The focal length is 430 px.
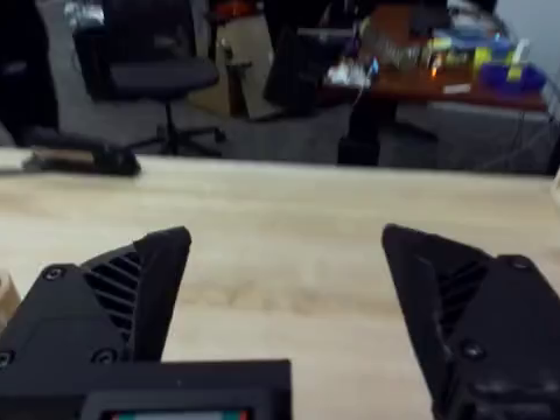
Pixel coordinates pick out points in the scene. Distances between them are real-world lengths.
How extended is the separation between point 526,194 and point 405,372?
397 millimetres

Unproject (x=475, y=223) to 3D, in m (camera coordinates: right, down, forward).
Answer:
(0.264, 0.018, 0.575)

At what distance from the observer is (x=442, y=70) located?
1458mm

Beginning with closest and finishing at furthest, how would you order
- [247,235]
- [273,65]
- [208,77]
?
1. [247,235]
2. [208,77]
3. [273,65]

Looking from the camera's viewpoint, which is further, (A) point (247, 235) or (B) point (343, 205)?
(B) point (343, 205)

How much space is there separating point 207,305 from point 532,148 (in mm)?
2768

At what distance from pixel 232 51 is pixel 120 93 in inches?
42.57

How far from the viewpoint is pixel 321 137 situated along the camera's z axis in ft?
9.242

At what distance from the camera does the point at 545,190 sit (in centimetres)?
64.5

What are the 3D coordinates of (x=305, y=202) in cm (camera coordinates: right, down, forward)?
(3.6, -1.1, 61.5)

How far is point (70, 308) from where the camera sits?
4.99 inches

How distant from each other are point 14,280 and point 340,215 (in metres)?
0.403

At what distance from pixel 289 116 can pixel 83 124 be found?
1438 mm

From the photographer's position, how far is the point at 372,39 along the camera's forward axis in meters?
1.449

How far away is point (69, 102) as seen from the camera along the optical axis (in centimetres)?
325.2

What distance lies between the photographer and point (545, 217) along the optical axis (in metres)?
0.587

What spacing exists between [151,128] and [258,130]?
2.357 feet

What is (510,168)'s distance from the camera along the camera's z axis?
243.8 centimetres

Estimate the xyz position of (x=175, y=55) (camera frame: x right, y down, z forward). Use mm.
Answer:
(-619, -918, 2519)

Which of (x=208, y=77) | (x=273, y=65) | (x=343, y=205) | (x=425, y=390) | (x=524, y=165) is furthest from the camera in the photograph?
(x=273, y=65)

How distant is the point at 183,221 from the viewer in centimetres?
57.5

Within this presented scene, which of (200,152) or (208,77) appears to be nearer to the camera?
(208,77)

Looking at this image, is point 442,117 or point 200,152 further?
point 442,117
